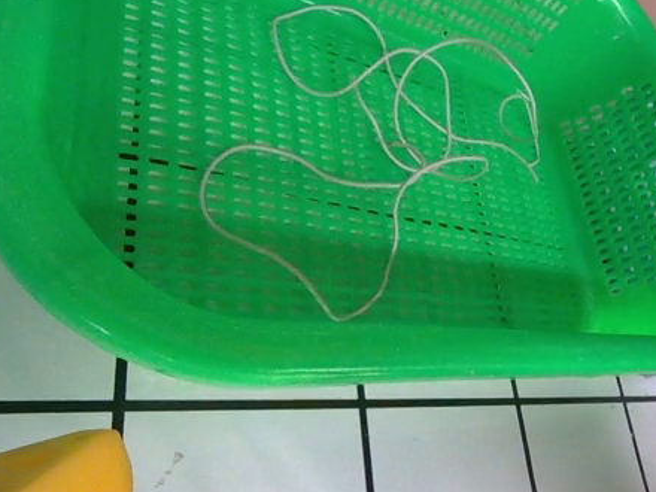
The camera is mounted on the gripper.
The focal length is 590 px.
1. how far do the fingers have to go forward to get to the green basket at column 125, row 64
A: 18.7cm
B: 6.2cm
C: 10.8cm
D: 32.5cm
A
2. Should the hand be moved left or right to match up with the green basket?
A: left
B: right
A
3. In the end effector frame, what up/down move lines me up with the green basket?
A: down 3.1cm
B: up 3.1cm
B
